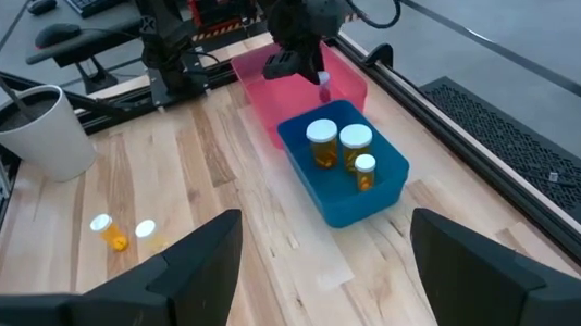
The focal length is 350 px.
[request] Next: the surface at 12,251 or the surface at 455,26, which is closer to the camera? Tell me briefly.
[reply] Looks like the surface at 12,251.
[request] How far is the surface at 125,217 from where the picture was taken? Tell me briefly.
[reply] Maybe 57.0 cm.
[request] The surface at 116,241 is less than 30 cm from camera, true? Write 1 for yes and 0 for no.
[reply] 0
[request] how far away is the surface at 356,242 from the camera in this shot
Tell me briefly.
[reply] Maybe 46.6 cm.
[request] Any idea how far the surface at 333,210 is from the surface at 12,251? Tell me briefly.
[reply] Looks like 52.5 cm.
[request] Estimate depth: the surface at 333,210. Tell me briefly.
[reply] I'd say 45.3 cm.
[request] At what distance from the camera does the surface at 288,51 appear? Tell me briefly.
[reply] Its depth is about 51.4 cm.
